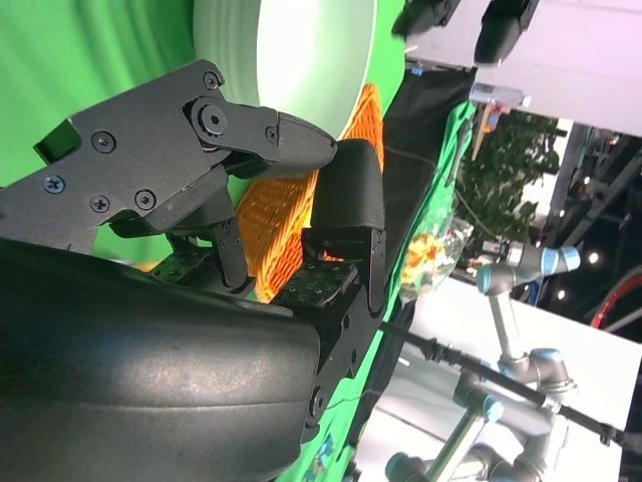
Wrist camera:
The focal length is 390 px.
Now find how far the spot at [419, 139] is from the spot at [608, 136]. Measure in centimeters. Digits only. 581.6
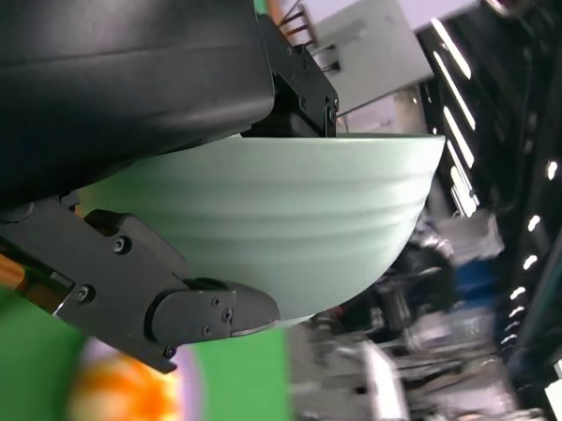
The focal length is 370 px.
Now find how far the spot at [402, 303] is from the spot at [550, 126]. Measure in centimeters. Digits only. 271.3
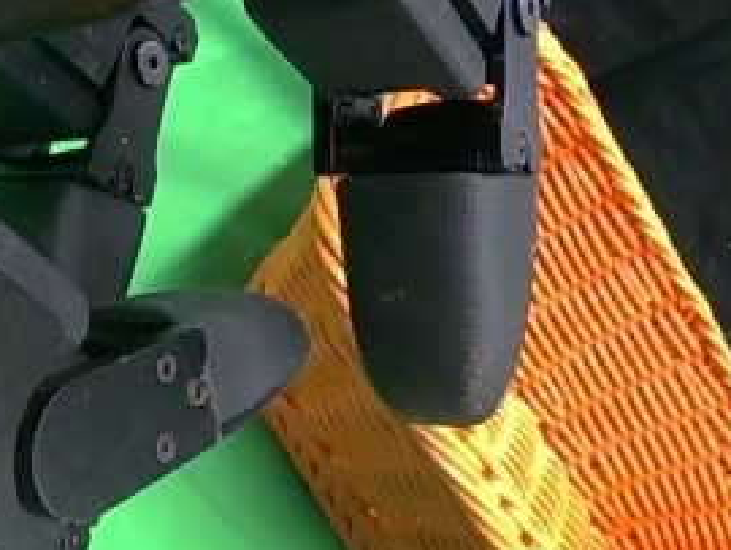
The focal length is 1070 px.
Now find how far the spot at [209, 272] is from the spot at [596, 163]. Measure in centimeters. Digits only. 16.5
